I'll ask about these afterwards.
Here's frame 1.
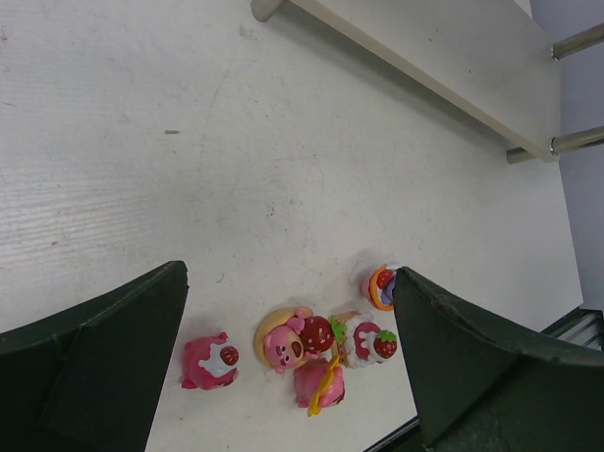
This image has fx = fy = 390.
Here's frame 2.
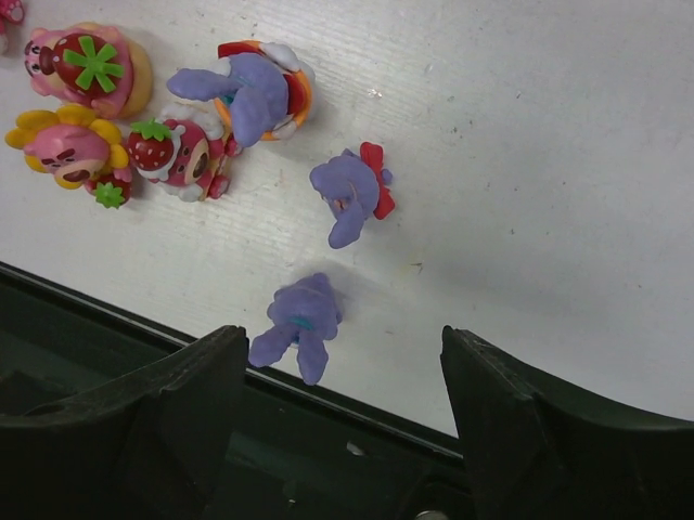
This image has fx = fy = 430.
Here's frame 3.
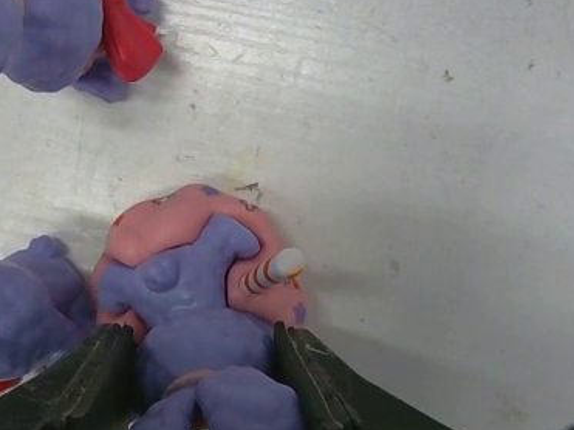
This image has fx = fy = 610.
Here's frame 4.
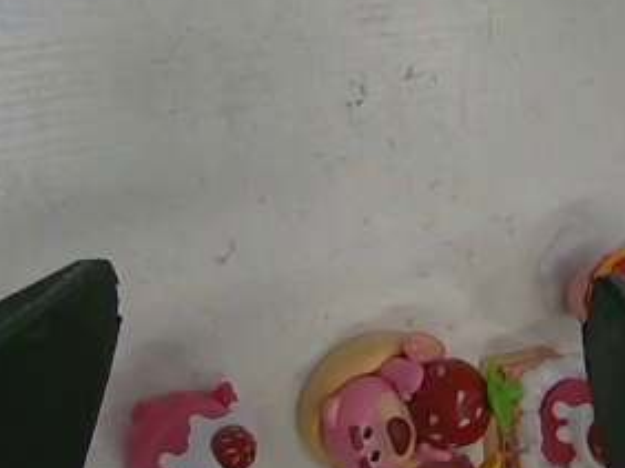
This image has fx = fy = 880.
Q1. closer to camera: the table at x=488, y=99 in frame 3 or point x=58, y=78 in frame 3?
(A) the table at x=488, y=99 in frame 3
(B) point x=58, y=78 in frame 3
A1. B

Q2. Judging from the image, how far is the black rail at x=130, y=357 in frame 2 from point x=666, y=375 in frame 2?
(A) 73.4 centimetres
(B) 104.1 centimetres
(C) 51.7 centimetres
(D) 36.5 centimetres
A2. D

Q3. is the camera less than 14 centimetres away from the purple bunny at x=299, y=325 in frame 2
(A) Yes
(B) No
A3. B

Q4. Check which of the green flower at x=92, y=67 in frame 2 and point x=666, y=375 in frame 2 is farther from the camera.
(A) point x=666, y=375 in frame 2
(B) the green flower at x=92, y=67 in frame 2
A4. A

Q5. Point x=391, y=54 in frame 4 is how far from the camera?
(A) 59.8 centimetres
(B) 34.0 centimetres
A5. B

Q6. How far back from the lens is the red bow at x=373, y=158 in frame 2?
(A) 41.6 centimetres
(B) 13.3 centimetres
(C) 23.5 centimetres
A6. C

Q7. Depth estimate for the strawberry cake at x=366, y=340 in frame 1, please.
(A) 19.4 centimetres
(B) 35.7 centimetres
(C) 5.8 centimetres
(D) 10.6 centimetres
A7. B

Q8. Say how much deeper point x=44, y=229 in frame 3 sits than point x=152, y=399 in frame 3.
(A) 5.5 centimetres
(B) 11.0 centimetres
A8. A

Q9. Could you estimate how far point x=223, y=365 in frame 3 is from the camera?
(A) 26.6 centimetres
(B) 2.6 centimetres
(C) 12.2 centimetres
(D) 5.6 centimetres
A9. C

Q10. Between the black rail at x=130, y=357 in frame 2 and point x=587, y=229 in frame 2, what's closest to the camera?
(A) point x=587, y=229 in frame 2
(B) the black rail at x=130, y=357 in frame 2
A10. A

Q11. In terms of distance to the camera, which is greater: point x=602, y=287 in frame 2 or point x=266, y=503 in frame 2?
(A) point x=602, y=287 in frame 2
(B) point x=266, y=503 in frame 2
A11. B

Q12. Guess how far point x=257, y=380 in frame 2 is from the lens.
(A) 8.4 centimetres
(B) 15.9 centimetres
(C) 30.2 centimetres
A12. C

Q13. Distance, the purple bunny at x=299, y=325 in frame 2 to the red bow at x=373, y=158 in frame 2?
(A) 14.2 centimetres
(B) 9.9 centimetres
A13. B

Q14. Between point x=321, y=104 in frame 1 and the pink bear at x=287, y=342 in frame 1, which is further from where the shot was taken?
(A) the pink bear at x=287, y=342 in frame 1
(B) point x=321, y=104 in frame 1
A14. B

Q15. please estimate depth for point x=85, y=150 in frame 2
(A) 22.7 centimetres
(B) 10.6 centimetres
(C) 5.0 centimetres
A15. A

